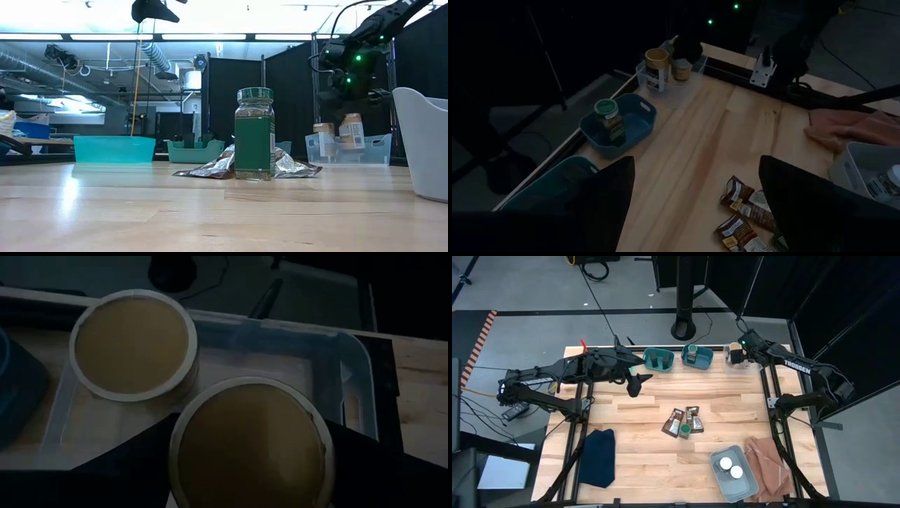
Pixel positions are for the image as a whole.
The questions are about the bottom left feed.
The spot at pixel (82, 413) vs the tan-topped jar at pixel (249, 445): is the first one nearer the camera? No.
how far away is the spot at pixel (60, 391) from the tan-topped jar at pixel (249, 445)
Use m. 0.207 m.
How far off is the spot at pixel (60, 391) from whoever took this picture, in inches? 8.2 in.
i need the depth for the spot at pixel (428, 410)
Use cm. 24.2 cm.
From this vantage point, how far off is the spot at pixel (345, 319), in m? 1.294 m.
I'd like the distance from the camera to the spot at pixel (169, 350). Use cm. 11.1 cm.
